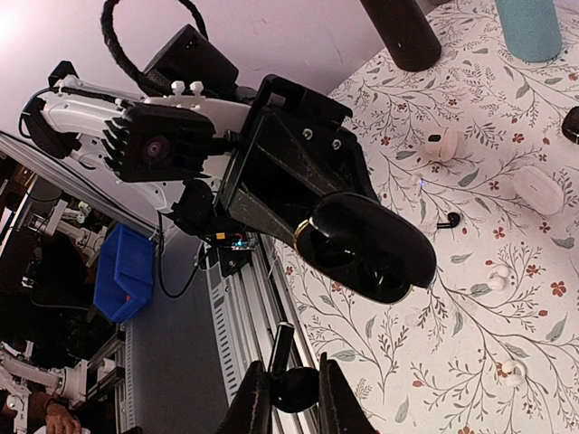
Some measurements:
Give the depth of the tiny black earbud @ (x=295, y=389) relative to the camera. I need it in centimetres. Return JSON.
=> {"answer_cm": 8.1}
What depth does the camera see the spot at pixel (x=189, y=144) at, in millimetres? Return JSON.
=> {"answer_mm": 144}
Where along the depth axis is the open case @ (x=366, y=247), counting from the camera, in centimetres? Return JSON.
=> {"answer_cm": 10.1}
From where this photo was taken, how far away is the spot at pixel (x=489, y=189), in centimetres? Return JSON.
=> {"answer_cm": 31.7}
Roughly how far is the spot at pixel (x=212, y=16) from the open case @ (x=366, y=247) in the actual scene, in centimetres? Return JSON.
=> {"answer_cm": 62.3}
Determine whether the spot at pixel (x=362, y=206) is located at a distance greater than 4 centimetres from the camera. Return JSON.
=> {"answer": true}
